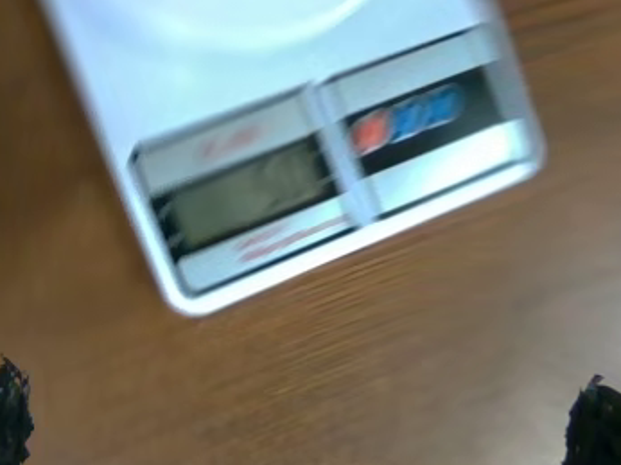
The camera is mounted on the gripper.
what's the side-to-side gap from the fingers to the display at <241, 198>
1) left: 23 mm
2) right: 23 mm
1) left: 23 mm
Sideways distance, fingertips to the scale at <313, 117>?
right: 2 mm
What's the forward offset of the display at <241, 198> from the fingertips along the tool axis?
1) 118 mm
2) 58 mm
1) 118 mm
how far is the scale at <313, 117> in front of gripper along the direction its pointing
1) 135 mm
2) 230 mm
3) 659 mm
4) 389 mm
1) 135 mm
